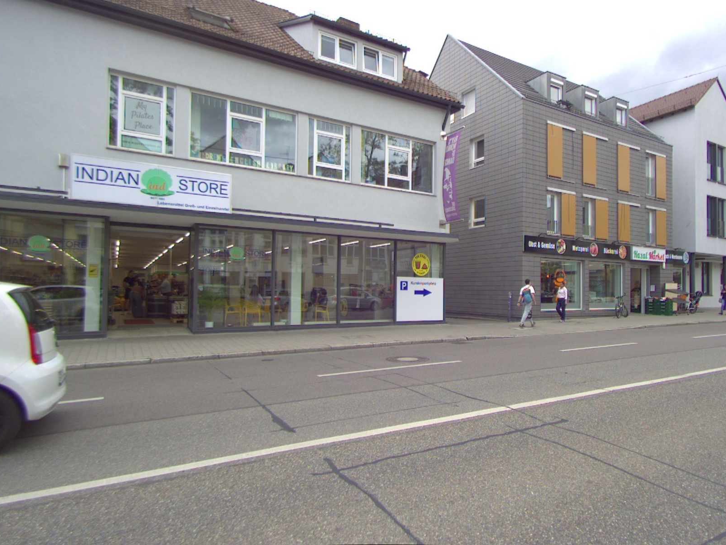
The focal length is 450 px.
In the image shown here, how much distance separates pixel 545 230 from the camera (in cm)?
1897

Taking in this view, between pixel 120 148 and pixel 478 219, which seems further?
pixel 478 219

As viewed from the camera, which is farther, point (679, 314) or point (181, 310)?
point (679, 314)

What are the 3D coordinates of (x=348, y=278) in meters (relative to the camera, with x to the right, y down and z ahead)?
(-0.61, 0.23, 19.47)

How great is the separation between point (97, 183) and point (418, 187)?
10.7m

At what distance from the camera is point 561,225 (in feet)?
63.9

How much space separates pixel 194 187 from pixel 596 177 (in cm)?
1822

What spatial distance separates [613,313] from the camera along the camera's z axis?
20.3 meters

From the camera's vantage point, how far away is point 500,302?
63.0ft

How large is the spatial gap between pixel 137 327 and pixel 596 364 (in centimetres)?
1132

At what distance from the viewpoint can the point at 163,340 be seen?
1050 cm

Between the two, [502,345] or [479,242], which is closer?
[502,345]

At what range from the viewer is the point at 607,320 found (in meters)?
16.8

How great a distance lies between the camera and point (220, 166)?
1288cm

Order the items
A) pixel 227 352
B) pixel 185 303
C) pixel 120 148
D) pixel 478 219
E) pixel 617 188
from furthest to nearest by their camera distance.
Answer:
pixel 478 219, pixel 617 188, pixel 185 303, pixel 120 148, pixel 227 352

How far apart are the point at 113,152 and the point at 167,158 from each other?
1.24m

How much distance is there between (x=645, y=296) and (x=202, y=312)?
2219cm

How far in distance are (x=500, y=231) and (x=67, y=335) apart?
694 inches

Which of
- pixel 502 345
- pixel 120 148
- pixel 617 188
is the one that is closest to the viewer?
pixel 502 345

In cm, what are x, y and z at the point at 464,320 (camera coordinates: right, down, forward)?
(385, 173, 1672)

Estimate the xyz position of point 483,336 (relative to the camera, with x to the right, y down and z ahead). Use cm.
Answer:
(337, 170, 1228)

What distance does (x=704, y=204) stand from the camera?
87.3 feet

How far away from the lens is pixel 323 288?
61.8 feet
